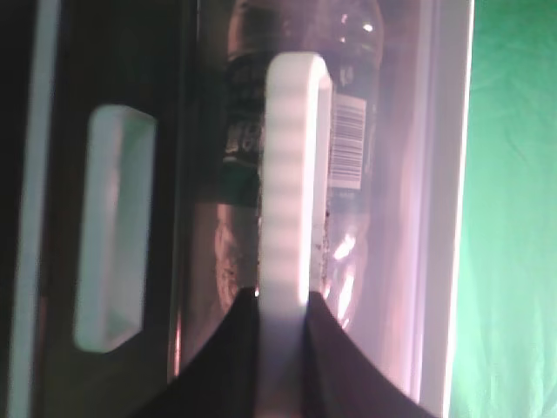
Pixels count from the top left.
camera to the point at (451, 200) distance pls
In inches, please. Somewhere near 6.9 inches.
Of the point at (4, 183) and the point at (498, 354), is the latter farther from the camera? yes
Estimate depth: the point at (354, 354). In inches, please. Looks like 3.3 inches.
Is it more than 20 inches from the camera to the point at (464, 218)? no
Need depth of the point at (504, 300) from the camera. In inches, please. Somewhere near 15.0 inches.
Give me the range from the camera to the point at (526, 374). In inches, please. It's 14.7 inches away.
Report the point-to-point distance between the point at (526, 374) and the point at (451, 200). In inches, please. ~11.3 inches
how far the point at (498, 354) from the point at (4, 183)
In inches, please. About 15.4 inches apart.
